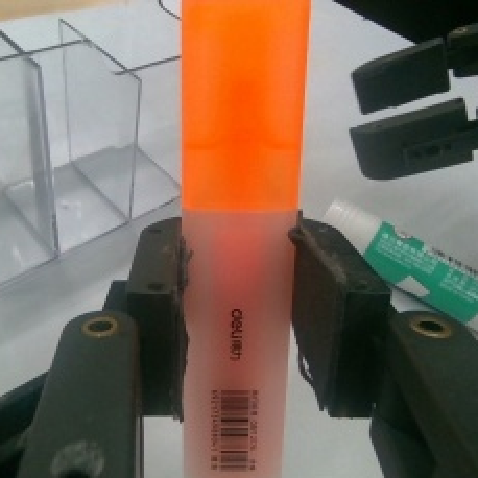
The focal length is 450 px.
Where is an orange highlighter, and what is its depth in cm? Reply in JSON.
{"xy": [243, 36], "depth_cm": 8.1}
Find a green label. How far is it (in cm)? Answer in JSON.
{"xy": [412, 266], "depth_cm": 21.2}
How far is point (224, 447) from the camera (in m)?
0.098
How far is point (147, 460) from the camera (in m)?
0.158
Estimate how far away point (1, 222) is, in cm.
17.2
